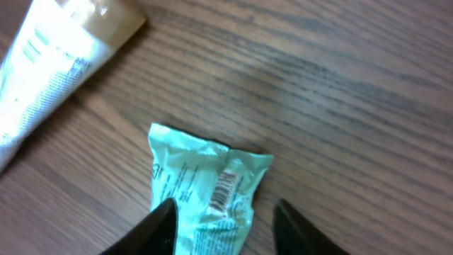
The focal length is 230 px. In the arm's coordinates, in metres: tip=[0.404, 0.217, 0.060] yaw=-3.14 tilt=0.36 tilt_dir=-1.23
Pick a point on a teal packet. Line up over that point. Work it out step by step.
Teal packet: pixel (208, 174)
Going straight down, the gripper lands at: (234, 175)
Offset right in the image ≈ -0.016 m
Offset up in the image ≈ 0.000 m
Image right, in the arm's axes = (cos(yaw), sin(yaw)) = (cos(-3.14), sin(-3.14)) = (-1.000, -0.002)
Image up, in the arm's axes = (-sin(yaw), cos(yaw)) = (0.002, -1.000)
Move = offset right × image right + offset up × image up = -0.016 × (-1.000, -0.002) + 0.000 × (0.002, -1.000) = (0.016, 0.000) m
Goal = tip + move = (0.404, 0.217) + (0.016, 0.000) = (0.420, 0.217) m
Length of the move = √(0.016² + 0.000²) = 0.016 m
Lined up already (within 0.02 m)? 0.016 < 0.02, so yes
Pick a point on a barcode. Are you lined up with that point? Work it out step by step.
Barcode: pixel (227, 181)
Going straight down, the gripper lands at: (234, 175)
Offset right in the image ≈ -0.004 m
Offset up in the image ≈ -0.004 m
Image right, in the arm's axes = (cos(yaw), sin(yaw)) = (cos(-3.14), sin(-3.14)) = (-1.000, -0.002)
Image up, in the arm's axes = (-sin(yaw), cos(yaw)) = (0.002, -1.000)
Move = offset right × image right + offset up × image up = -0.004 × (-1.000, -0.002) + (-0.004) × (0.002, -1.000) = (0.004, 0.004) m
Goal = tip + move = (0.404, 0.217) + (0.004, 0.004) = (0.408, 0.221) m
Length of the move = √(0.004² + 0.004²) = 0.006 m
Lined up (within 0.02 m)? 0.006 < 0.02, so yes
